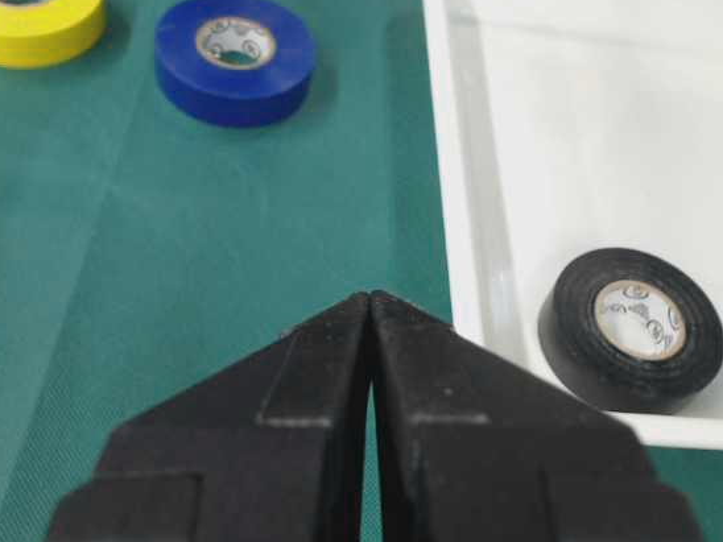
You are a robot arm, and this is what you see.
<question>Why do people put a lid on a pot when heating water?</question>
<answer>A lid keeps the heat in, so the water boils faster.</answer>
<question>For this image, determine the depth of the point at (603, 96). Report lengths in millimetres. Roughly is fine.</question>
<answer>441 mm.</answer>
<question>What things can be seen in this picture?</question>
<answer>There are yellow, blue and black rolls of tape, a white tray, a green cloth-like surface and dark gripper fingers.</answer>
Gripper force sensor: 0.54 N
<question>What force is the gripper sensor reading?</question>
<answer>The gripper force sensor reads 0.54 N.</answer>
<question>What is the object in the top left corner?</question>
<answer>A yellow roll of tape</answer>
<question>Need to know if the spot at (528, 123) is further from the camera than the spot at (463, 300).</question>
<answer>Yes.</answer>
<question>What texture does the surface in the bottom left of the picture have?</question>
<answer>It has a fine, woven-looking texture, like fabric.</answer>
